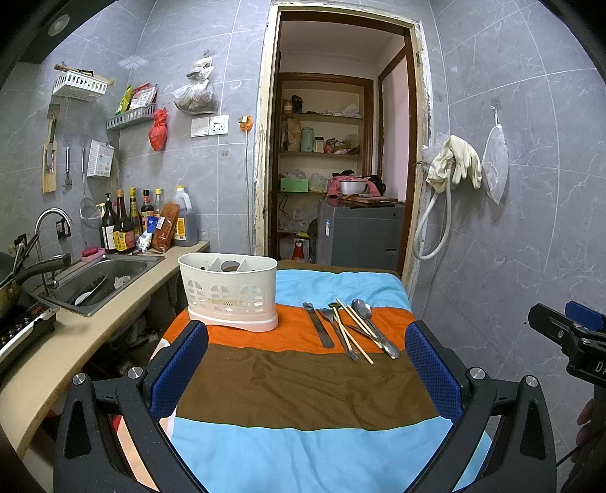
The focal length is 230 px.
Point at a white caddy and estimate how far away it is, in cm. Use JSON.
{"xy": [229, 290], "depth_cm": 38.2}
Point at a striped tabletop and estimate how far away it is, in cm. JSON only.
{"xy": [303, 383], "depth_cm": 29.8}
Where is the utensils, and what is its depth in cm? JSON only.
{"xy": [360, 330], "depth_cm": 42.9}
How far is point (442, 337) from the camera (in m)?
0.89
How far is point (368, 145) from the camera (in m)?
1.95
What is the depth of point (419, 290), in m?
1.06
